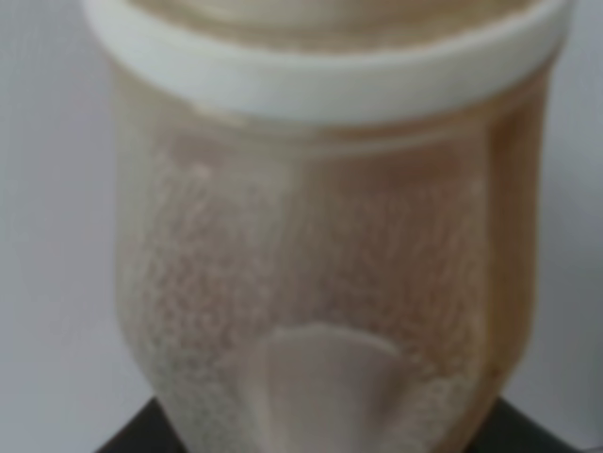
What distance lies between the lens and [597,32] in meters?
0.178

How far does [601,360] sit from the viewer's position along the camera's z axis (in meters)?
0.201

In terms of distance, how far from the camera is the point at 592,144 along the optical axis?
0.186 meters

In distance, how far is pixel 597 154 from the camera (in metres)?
0.186

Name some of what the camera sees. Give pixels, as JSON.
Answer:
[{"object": "bottle", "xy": [319, 236]}]
